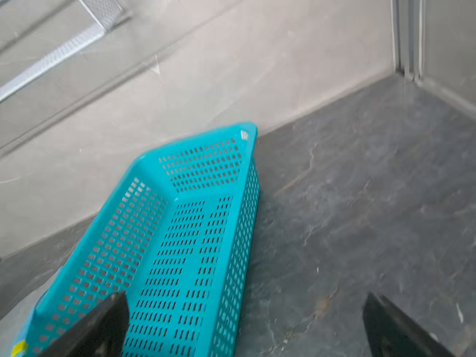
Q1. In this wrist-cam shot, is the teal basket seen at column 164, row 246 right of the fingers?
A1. no

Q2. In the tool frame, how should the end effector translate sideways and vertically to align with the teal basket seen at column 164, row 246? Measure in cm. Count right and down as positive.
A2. (-15.0, 21.7)

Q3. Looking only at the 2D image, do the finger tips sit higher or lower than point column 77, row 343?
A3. higher

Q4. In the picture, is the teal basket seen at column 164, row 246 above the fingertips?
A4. yes

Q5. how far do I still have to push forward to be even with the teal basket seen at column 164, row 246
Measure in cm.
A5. 25.2

